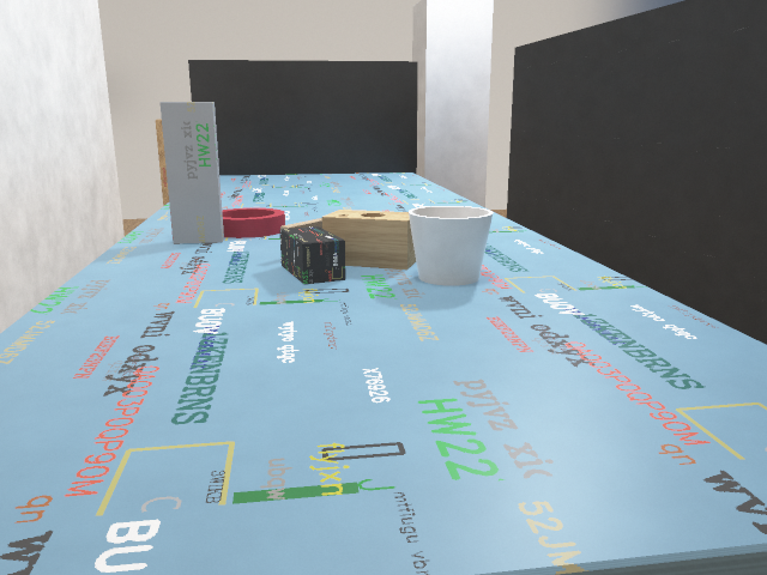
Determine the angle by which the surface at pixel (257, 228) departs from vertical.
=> 0°.
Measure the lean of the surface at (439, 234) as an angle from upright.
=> 9°.
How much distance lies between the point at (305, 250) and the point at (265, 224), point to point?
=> 10 in.
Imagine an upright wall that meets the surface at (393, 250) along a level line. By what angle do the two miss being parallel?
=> 0°.
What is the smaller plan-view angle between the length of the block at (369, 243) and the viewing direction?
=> 73°.
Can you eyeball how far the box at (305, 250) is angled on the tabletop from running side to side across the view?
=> 66°.
